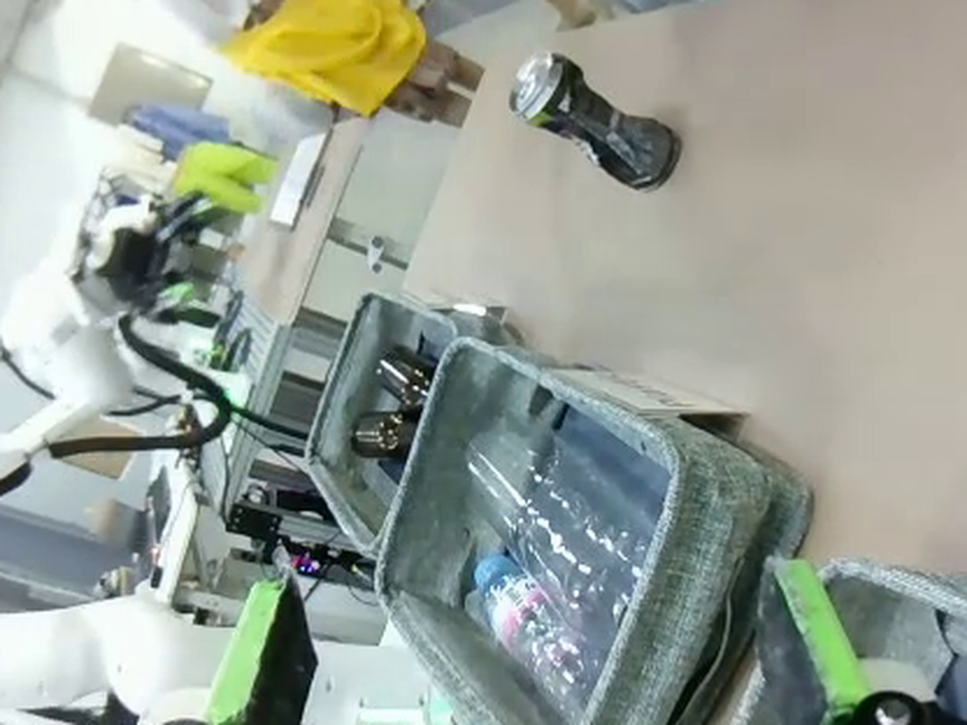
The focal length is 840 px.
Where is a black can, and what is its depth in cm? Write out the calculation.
Position in the image: (635, 149)
Opposite edges: (518, 70), (671, 172)
Span in pixels = √((671 - 518)² + (172 - 70)²) = 184 px
Real span ≈ 14.2 cm
Distance = focal length × real span / span in pixels = 840 × 14.2 / 184 = 64.8 cm
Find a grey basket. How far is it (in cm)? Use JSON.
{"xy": [733, 505], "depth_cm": 40.7}
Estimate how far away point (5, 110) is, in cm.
437.4
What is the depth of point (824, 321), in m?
0.470
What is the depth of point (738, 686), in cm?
43.8
